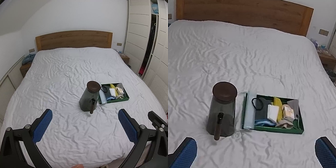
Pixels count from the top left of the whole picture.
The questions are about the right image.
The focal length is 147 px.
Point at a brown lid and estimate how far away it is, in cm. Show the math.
Location: (224, 91)
Edge pixels: (213, 86), (235, 97)
Size in the image = √((235 − 213)² + (97 − 86)²) = 25 px
True size ≈ 8.1 cm
Distance = focal length × true size ÷ size in the image = 147 × 8.1 ÷ 25 = 47.6 cm
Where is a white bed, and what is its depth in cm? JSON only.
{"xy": [230, 67], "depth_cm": 87.3}
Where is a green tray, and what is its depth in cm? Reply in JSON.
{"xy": [297, 131], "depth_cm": 58.3}
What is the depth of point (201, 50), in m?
1.002
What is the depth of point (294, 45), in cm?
117.9
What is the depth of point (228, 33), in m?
1.206
